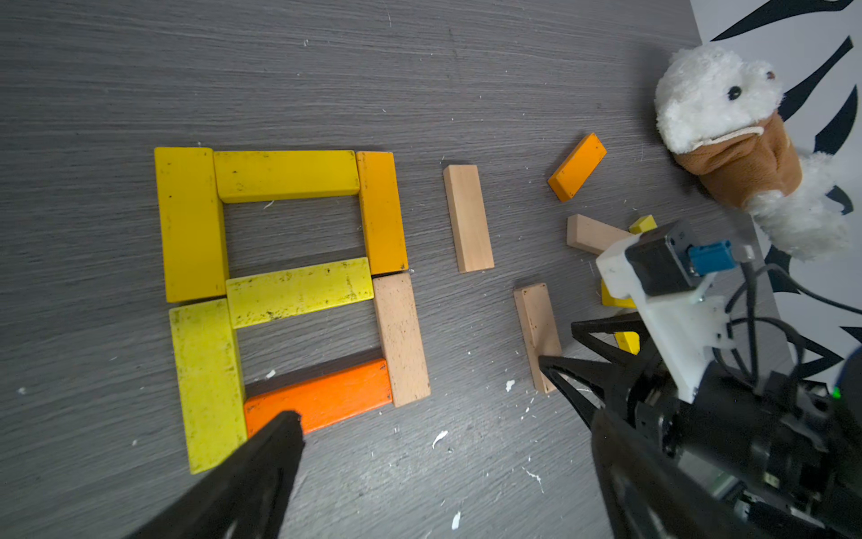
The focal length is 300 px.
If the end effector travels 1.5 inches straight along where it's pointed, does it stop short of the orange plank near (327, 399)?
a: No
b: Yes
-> b
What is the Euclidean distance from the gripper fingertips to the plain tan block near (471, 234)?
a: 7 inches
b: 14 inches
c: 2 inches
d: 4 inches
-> a
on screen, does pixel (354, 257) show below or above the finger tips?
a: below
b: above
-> b
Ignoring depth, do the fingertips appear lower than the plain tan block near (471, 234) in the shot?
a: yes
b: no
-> a
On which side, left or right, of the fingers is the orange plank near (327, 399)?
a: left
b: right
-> a
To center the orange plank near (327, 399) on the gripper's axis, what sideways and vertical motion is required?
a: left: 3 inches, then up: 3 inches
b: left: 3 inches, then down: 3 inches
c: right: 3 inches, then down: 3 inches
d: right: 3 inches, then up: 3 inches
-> b
